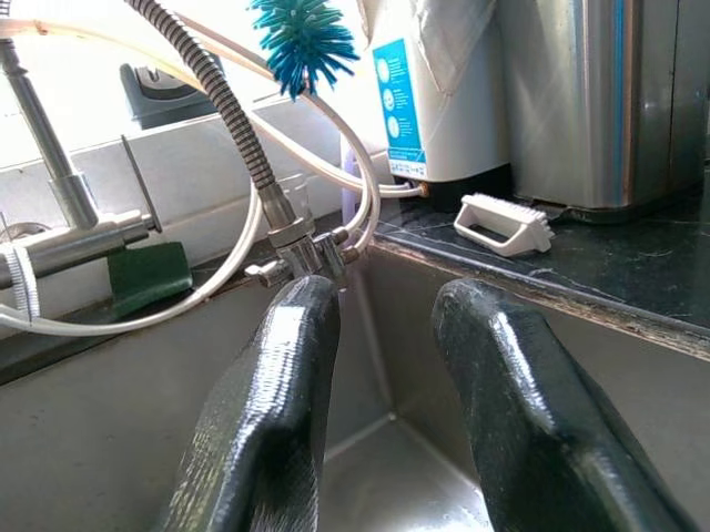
Seen from the camera, which is farther off, point (484, 132) or the faucet hose at (221, 101)?
=> point (484, 132)
How far is point (452, 57) from where the picture was taken? Report lengths in millimeters. Digits only.
=> 335
Depth estimate for point (296, 125), please. Report lengths in millimeters. Digits only.
=> 429
Camera-to-point (621, 268) range? Report lengths in millimeters. Digits only.
=> 255
What's the z-distance of point (426, 79) from the camera? Report lengths in millimeters. Digits only.
=> 350
Report the depth value at point (78, 172). Report lengths in millimeters. Digits only.
=> 331
What's the range from the camera to point (127, 92)? Report lengths in millimeters. Digits only.
=> 401
